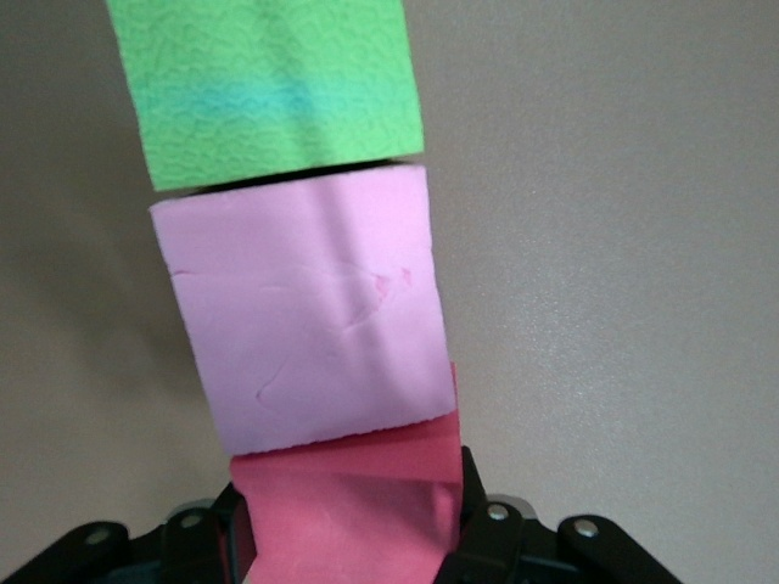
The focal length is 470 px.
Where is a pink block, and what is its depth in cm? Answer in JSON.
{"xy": [304, 279], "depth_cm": 10.8}
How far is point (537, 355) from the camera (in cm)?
18.1
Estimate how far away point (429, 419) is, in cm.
12.0
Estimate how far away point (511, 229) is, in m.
0.168
